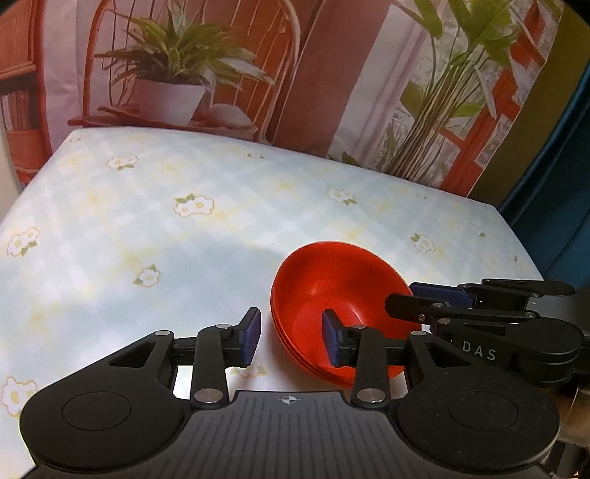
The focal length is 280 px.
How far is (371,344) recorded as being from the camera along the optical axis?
8.7 centimetres

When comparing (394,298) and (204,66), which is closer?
(394,298)

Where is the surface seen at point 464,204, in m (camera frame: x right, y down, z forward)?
(0.382, -0.085, 0.500)

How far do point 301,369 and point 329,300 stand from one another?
0.059 m

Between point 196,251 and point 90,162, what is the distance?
0.703ft

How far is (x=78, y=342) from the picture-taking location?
0.144m

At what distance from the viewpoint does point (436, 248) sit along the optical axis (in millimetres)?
345

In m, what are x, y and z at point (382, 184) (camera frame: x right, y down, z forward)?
(0.157, -0.100, 0.432)

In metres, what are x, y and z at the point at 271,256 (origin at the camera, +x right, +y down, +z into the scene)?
(-0.016, 0.012, 0.256)

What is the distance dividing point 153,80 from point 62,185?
0.862 feet

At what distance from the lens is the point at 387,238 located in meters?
0.326

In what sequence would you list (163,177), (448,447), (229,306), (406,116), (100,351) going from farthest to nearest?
(406,116)
(163,177)
(229,306)
(100,351)
(448,447)

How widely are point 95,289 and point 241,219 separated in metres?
0.160

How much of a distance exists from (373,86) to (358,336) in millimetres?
463

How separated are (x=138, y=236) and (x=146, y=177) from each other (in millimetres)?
97

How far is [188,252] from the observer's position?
0.760ft

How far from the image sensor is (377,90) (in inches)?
16.34

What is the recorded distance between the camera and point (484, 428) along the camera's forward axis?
37 mm

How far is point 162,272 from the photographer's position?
8.26 inches

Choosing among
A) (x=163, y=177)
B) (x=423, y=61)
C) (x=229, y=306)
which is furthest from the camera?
(x=423, y=61)

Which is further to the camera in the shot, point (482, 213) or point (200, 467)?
point (482, 213)

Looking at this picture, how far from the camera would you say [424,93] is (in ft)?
1.332
